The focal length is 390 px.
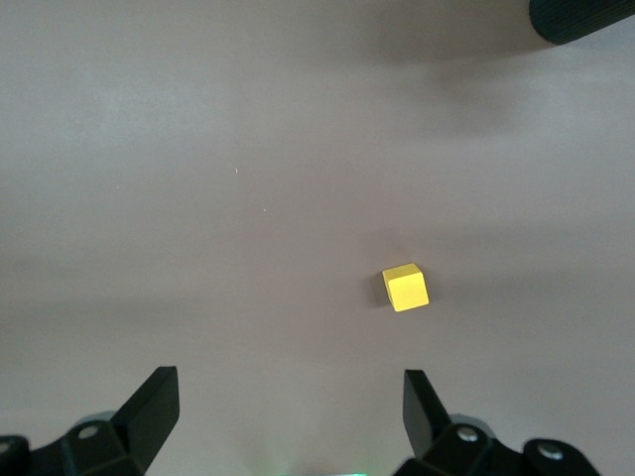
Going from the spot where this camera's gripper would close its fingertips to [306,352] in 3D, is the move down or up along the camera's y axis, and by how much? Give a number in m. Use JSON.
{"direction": "down", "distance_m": 0.117}

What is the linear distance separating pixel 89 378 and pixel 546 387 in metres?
0.73

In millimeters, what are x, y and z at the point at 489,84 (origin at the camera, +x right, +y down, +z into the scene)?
(229, -209, 514)

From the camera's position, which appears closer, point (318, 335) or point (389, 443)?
point (318, 335)

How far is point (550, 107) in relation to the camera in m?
0.52

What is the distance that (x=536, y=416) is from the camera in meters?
0.62

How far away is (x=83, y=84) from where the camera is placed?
1.696 feet

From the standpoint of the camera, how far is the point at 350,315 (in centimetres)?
58.8

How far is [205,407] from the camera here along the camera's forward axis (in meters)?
0.62

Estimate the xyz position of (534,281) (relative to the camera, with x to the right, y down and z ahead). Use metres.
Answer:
(0.322, 0.062, 0.573)

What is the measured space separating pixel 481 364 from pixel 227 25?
618 millimetres

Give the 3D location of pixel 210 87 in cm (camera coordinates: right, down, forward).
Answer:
(-14.8, -20.6, 51.7)

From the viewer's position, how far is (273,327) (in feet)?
1.95

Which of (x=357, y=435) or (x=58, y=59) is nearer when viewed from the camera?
(x=58, y=59)

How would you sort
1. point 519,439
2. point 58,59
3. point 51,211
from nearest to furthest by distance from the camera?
point 58,59, point 51,211, point 519,439

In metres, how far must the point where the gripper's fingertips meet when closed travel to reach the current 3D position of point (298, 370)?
0.47

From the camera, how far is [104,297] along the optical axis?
0.58 metres

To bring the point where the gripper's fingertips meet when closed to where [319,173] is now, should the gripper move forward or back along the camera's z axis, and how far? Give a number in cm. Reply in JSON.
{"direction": "forward", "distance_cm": 37.7}

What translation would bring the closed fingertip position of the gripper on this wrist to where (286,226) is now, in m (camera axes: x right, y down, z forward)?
(-0.038, -0.079, 0.394)

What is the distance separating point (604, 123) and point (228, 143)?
1.705 feet

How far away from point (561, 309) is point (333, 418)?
396 mm

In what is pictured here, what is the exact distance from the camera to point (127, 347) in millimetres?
602

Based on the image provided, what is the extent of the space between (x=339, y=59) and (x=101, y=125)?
340mm

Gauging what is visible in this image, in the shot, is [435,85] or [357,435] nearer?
[435,85]

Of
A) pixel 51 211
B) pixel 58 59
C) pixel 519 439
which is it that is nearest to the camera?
pixel 58 59

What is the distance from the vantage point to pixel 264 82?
0.52 m

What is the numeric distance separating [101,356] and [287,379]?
0.30 metres
